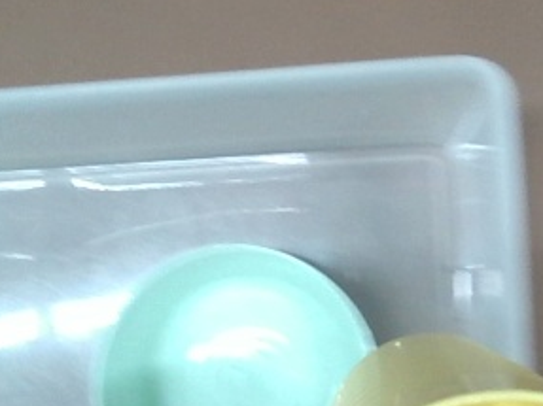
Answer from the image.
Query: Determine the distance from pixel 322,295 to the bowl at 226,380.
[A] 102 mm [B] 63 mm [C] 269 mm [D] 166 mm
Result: [B] 63 mm
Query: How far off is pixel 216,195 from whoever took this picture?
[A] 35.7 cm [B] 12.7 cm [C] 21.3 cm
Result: [A] 35.7 cm
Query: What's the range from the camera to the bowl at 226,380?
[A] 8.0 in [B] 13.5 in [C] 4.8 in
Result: [B] 13.5 in
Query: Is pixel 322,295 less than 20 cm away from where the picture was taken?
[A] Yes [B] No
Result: [B] No
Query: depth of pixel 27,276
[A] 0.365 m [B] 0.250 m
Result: [A] 0.365 m
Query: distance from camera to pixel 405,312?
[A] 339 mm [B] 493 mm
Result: [A] 339 mm
